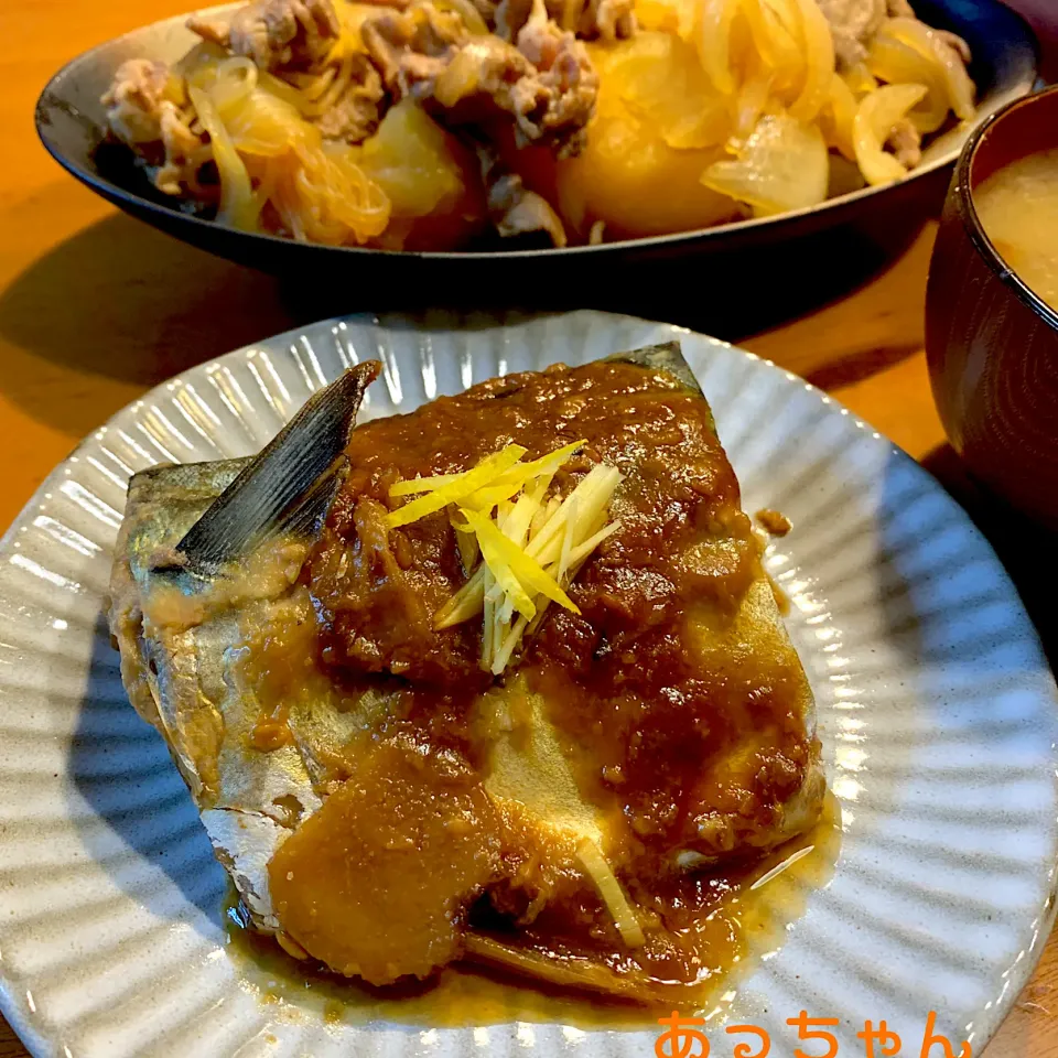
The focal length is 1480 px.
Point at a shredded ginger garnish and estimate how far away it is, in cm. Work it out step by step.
Pixel: (513, 540)
Opposite edges: (482, 666), (576, 441)
Size in the image = √((576 − 482)² + (666 − 441)²) = 244 px
Physical size ≈ 3.9 cm
Distance from the camera = focal length × physical size / size in the image = 1480 × 3.9 / 244 = 23.7 cm
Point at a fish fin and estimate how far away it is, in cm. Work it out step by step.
Pixel: (282, 477)
Opposite edges: (196, 570), (379, 365)
Size in the image = √((379 − 196)² + (570 − 365)²) = 275 px
Physical size ≈ 4.5 cm
Distance from the camera = focal length × physical size / size in the image = 1480 × 4.5 / 275 = 24.2 cm
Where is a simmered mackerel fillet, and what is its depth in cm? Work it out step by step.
Pixel: (470, 752)
Opposite edges: (122, 664), (811, 719)
Size in the image = √((811 − 122)² + (719 − 664)²) = 691 px
Physical size ≈ 11.0 cm
Distance from the camera = focal length × physical size / size in the image = 1480 × 11.0 / 691 = 23.6 cm
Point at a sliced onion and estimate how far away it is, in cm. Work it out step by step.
Pixel: (775, 168)
Opposite edges: (706, 186), (826, 150)
Size in the image = √((826 − 706)² + (186 − 150)²) = 125 px
Physical size ≈ 2.9 cm
Distance from the camera = focal length × physical size / size in the image = 1480 × 2.9 / 125 = 34.3 cm
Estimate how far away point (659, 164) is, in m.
0.347
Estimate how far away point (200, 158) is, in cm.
34.3
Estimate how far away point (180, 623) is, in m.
0.234
